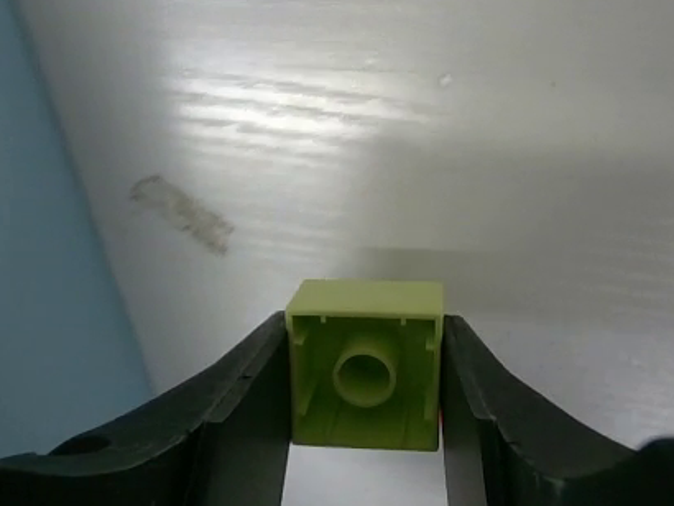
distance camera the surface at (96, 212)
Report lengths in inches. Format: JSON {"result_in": 7.3}
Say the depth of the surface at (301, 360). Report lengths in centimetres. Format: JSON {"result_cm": 13.3}
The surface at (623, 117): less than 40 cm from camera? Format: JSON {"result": true}
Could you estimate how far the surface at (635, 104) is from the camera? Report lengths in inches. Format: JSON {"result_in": 6.0}
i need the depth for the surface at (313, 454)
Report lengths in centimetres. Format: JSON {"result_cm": 19.3}
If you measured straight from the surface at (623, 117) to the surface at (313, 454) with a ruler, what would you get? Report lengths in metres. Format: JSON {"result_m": 0.128}
